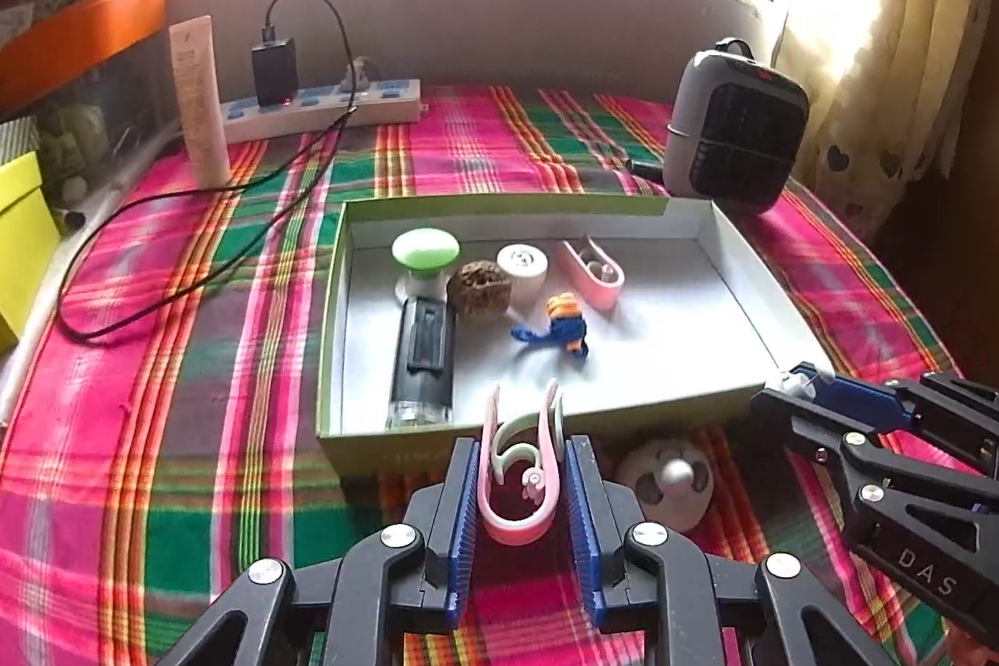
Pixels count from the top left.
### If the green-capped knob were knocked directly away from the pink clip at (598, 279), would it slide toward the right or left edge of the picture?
left

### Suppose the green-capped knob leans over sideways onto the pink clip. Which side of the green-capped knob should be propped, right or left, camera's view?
right

